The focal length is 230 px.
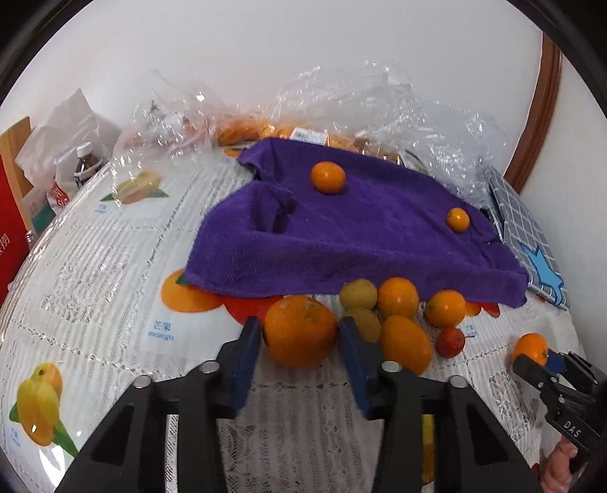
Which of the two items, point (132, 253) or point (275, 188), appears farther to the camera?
point (275, 188)

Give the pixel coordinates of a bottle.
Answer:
[85,165]

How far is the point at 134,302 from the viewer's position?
4.94 inches

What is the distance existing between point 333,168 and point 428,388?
0.759 ft

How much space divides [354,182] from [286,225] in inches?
5.84

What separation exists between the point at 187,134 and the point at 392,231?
27.5 centimetres

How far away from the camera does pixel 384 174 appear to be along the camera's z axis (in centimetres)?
30.6

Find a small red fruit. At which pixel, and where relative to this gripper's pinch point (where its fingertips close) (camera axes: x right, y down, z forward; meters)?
[450,341], offset (0.108, 0.022, 0.005)

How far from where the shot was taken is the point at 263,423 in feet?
0.322

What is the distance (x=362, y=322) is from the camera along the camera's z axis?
0.424ft

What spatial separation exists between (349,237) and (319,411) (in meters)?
0.147

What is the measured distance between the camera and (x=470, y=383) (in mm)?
128

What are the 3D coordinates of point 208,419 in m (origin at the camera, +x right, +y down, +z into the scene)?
(-0.026, 0.045, 0.052)

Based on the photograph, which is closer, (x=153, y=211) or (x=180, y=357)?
(x=180, y=357)

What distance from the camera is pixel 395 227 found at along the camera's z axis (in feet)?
0.783

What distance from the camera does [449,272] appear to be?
6.33 inches

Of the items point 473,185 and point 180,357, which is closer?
point 180,357

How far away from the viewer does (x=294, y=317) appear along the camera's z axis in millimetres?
113

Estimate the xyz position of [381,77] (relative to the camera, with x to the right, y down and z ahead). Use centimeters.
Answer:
(14.8, -33.7, 30.5)
